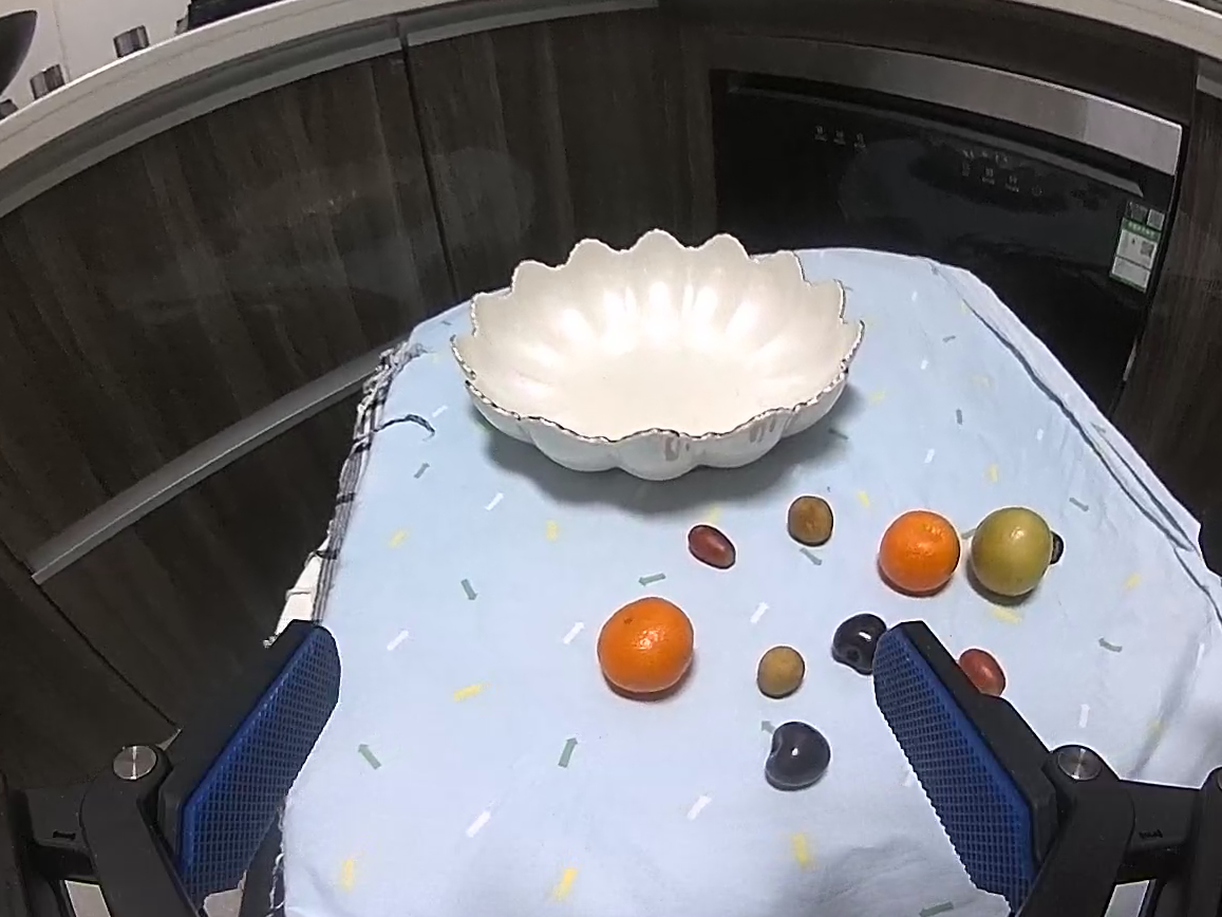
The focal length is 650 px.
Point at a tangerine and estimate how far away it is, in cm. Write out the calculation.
Pixel: (645, 644)
Edge pixels: (597, 646), (693, 646)
Apparent size = 693 - 597 = 96 px
Physical size ≈ 4.4 cm
Depth = focal length · physical size / apparent size = 650 · 4.4 / 96 = 29.8 cm
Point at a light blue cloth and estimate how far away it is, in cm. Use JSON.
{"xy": [534, 868], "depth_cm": 22.9}
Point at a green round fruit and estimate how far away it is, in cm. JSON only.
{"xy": [1015, 540], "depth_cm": 28.4}
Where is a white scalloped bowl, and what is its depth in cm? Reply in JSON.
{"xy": [657, 358], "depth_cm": 51.6}
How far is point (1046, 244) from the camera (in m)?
0.53
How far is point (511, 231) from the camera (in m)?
0.73
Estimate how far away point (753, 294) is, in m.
0.52
